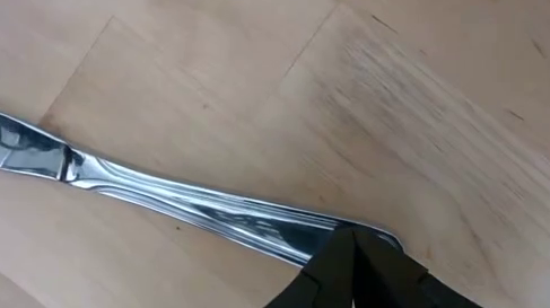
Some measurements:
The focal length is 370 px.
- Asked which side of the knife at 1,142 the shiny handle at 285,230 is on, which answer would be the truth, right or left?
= right
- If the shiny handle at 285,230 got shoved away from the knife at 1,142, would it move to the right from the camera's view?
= yes
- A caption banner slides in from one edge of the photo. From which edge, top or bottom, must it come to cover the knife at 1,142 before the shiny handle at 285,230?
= top
